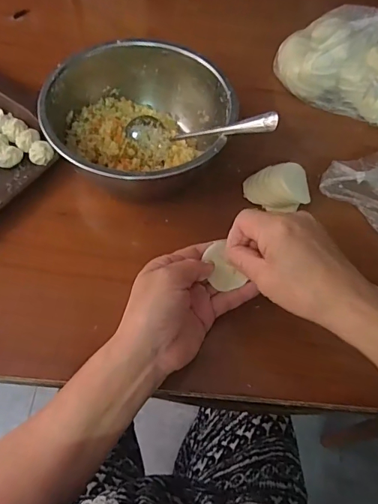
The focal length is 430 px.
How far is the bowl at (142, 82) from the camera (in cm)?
44.9
